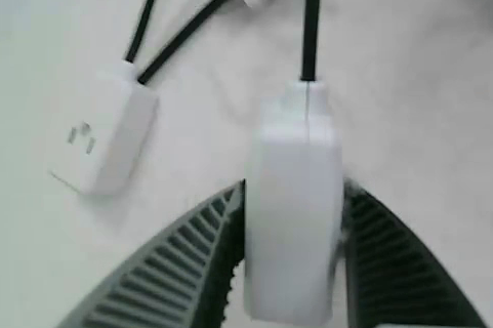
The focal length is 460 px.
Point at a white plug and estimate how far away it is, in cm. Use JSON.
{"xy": [99, 142], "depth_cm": 18.5}
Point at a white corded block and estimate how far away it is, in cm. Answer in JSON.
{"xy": [293, 190], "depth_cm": 10.9}
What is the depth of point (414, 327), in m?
0.084
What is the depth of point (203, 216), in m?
0.111
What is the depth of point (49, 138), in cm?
23.5
